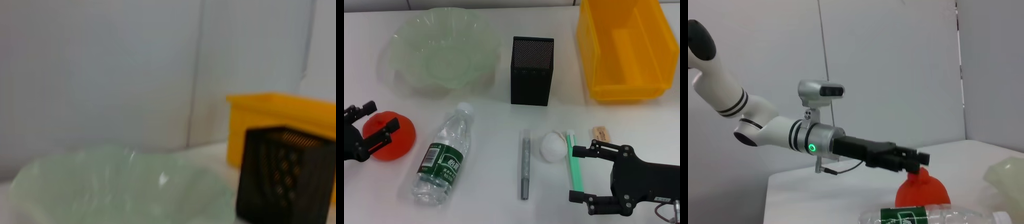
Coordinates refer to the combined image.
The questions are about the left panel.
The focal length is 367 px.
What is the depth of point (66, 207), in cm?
40.5
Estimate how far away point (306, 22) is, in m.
0.879
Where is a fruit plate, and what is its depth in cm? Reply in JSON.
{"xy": [118, 202], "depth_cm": 43.6}
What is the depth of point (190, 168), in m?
0.442
